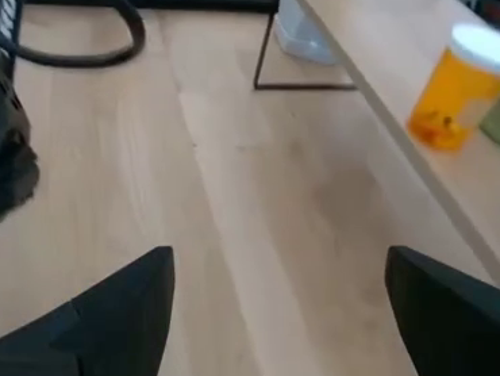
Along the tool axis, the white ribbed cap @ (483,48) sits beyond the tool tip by 16 cm.
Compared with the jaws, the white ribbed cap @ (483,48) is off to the right.
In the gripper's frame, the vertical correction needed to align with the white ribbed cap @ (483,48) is 4 cm up.
